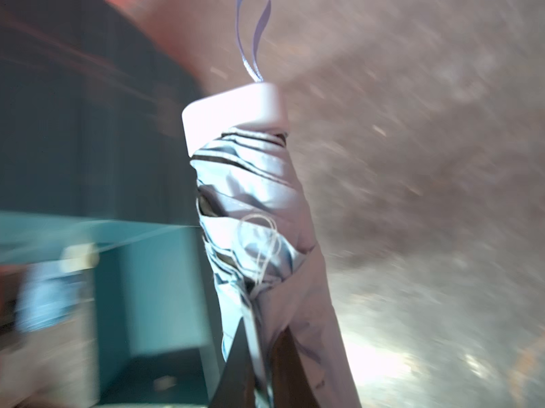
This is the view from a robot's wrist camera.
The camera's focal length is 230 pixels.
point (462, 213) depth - 8 inches
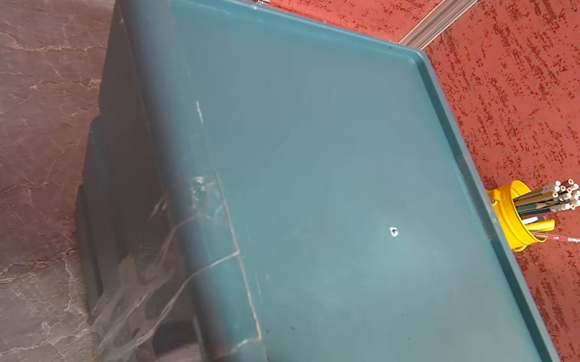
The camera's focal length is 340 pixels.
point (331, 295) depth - 5 inches
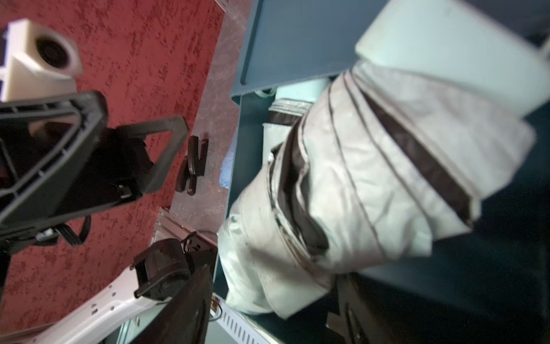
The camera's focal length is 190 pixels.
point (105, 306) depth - 11 inches
